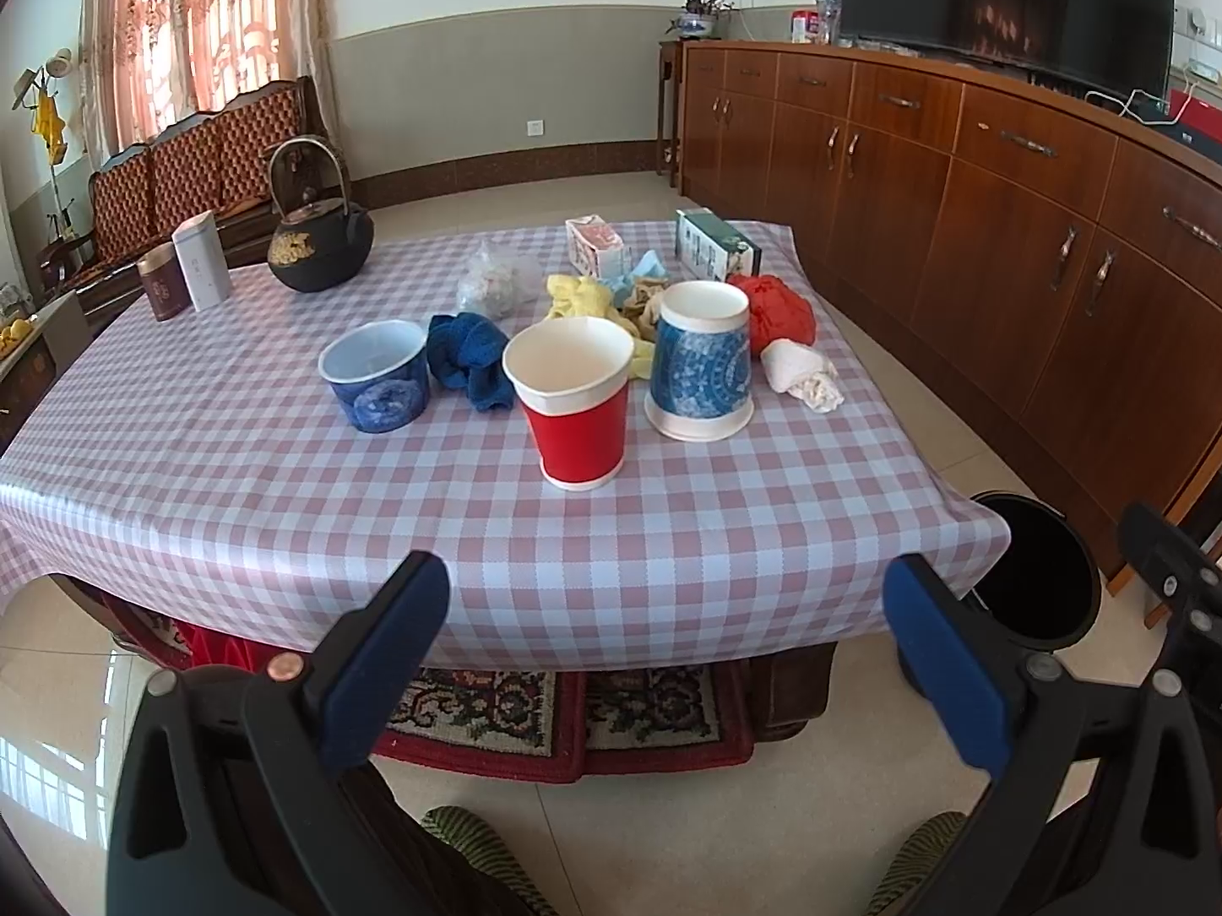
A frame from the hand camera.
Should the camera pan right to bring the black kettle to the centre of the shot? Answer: No
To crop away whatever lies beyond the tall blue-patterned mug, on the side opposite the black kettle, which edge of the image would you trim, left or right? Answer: Right
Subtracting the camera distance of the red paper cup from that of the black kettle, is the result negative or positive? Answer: Positive
